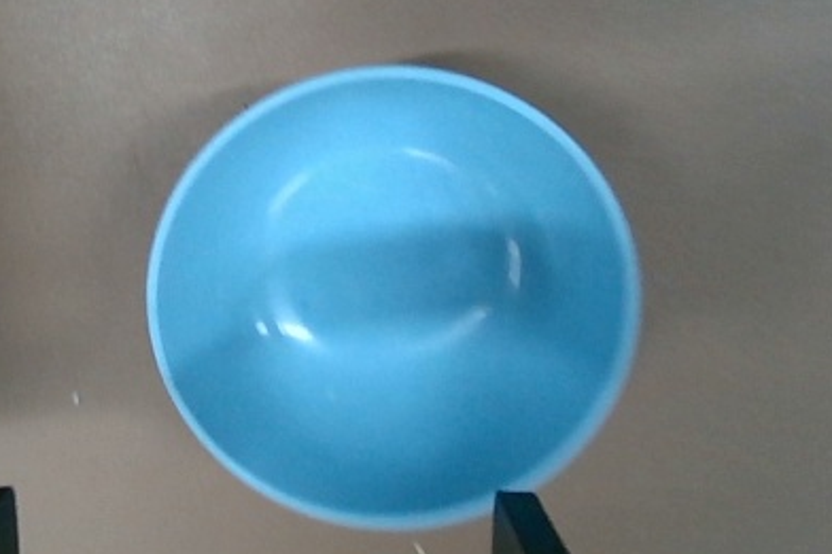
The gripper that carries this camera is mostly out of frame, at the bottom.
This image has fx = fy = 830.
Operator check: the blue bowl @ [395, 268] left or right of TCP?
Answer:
right
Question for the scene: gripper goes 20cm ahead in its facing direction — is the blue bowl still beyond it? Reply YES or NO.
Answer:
NO
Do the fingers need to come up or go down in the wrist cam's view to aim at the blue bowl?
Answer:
up
